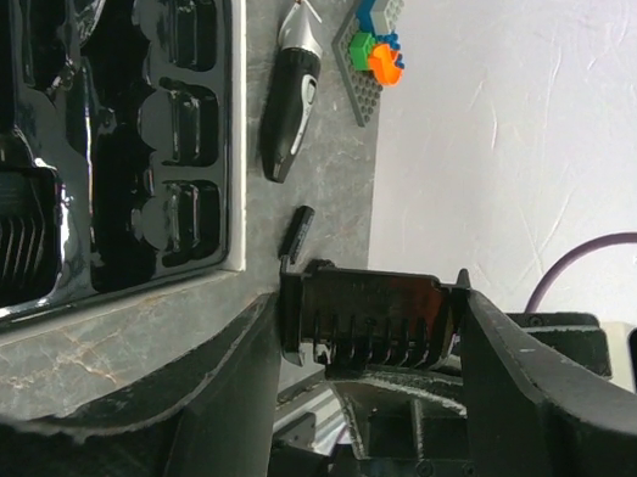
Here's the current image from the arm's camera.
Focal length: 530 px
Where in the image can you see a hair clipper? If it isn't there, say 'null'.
<290, 97>

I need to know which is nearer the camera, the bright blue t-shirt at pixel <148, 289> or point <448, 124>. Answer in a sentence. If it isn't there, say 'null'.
null

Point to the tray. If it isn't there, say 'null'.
<102, 129>

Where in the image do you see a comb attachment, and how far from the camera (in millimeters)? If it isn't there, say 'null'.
<370, 318>, 139 millimetres

